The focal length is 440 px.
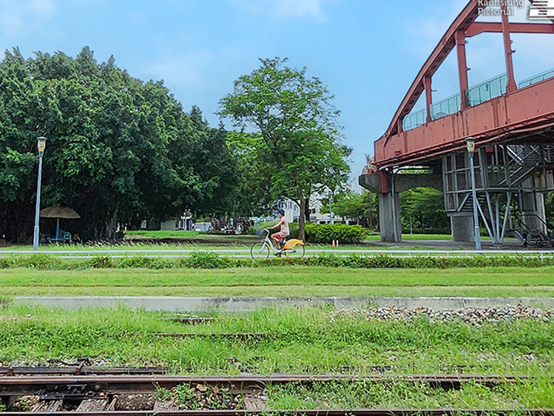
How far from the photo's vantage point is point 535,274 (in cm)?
1417

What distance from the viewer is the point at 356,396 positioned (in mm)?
4848

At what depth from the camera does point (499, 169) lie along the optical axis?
87.1ft

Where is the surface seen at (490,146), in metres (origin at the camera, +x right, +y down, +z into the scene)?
(12.98, -3.72, 26.76)

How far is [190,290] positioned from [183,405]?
654cm

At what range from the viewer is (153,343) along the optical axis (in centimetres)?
685

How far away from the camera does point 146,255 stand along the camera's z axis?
654 inches

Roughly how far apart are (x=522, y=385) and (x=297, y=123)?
81.1 feet

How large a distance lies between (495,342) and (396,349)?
1650 millimetres

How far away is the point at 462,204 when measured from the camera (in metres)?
27.6

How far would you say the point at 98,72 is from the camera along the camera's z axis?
110 feet

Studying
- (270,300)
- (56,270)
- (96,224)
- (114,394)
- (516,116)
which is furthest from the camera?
(96,224)

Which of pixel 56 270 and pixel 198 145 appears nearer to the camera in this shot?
pixel 56 270

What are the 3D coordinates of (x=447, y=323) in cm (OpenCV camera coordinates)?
(306, 205, 800)

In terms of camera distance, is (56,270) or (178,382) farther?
(56,270)

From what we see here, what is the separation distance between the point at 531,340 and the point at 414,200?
4815 centimetres

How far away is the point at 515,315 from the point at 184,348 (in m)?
6.64

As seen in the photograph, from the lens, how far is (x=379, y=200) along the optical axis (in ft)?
113

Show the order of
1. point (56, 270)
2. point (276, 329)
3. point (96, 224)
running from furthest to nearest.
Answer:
1. point (96, 224)
2. point (56, 270)
3. point (276, 329)

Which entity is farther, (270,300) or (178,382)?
(270,300)

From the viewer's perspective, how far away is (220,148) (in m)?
34.1

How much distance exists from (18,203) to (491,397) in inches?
1304

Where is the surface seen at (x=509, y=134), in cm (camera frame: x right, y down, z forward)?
(1137, -361, 2156)
